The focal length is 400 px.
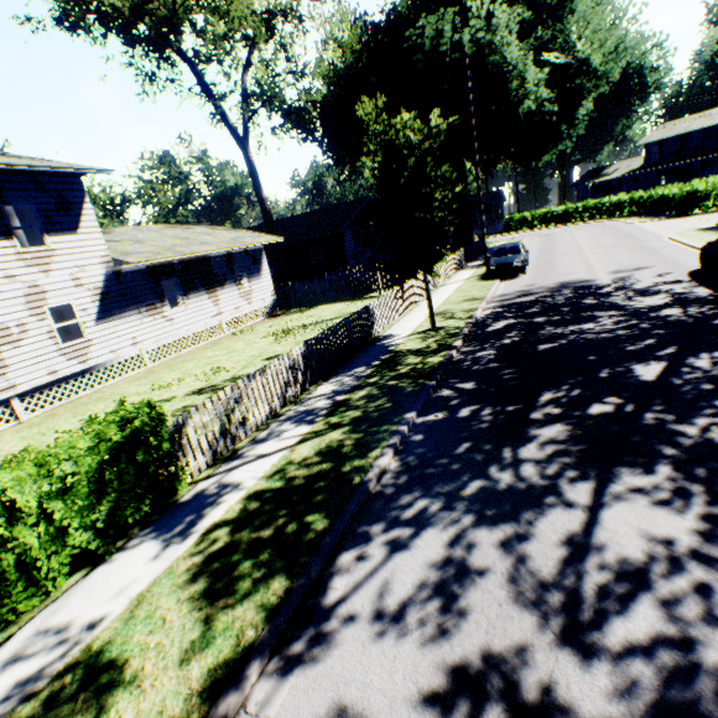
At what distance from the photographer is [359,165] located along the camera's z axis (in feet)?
45.5

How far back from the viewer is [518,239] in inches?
1669

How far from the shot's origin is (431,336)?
528 inches

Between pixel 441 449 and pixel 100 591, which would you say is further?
pixel 441 449

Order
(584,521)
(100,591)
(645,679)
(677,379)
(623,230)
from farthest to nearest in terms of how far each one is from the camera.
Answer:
(623,230) > (677,379) > (100,591) > (584,521) > (645,679)

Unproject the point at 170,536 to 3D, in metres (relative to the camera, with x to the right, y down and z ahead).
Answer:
(-2.81, 2.65, 5.93)

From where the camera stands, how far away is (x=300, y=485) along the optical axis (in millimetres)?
6502

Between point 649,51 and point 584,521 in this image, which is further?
point 649,51

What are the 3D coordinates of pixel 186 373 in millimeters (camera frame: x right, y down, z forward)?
(-6839, 566, 15739)

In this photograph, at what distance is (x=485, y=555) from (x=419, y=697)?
168 cm

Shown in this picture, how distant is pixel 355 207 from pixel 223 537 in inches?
1181

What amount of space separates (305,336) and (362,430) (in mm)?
10578

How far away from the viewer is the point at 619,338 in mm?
10059

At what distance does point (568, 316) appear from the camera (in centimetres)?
1277

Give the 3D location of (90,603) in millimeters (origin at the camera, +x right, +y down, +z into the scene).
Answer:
(-3350, 3060, 4979)

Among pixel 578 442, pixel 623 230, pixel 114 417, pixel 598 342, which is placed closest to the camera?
pixel 578 442

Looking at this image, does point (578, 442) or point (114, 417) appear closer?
point (578, 442)

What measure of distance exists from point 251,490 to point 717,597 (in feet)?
19.4

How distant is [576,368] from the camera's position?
8.91m

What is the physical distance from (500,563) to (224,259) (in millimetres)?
21453

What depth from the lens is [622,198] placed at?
4477 cm

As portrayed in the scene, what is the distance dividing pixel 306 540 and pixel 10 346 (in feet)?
45.9

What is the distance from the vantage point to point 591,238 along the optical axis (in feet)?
103
